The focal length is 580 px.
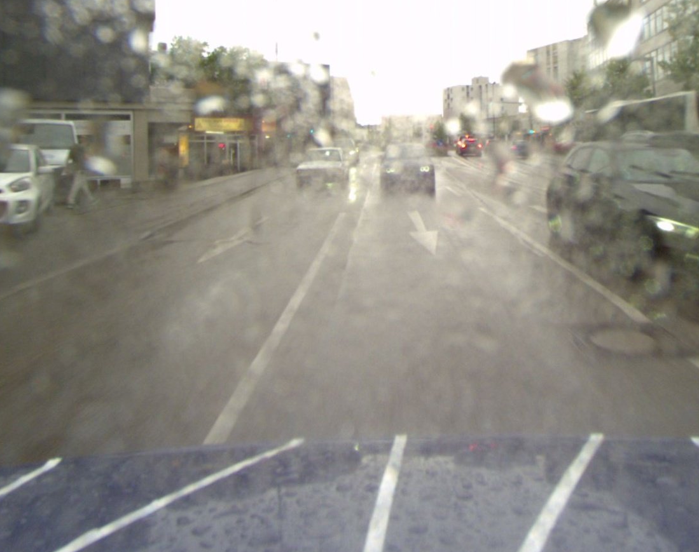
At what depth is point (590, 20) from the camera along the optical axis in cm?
6669

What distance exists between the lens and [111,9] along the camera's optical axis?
2134 centimetres

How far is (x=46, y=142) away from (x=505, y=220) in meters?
12.6

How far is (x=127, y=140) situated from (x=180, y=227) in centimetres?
1612

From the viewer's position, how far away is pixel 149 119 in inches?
904

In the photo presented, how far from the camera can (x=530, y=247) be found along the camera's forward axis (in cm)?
822

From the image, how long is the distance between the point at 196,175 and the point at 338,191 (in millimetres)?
19371

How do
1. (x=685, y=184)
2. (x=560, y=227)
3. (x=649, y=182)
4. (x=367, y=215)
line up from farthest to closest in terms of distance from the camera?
1. (x=367, y=215)
2. (x=560, y=227)
3. (x=649, y=182)
4. (x=685, y=184)

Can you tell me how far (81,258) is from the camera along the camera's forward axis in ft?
30.0

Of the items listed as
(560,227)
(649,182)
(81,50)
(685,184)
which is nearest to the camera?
(685,184)

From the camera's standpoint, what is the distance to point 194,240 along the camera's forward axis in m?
10.7

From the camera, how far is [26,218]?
9.92 meters

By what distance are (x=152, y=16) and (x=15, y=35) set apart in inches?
183

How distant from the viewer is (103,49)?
848 inches

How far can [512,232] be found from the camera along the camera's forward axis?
370 inches

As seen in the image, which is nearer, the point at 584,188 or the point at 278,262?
the point at 584,188

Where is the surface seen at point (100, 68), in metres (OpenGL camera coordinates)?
(-9.31, 7.86, -21.62)

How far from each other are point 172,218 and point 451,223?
619cm

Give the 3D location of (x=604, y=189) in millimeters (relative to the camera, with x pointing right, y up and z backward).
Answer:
(2933, 965, -6306)

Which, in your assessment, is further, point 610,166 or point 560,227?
point 560,227

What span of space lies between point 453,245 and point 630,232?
335 centimetres

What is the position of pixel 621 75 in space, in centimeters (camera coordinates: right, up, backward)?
(2307, 1658, -4455)

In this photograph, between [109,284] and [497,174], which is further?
[497,174]
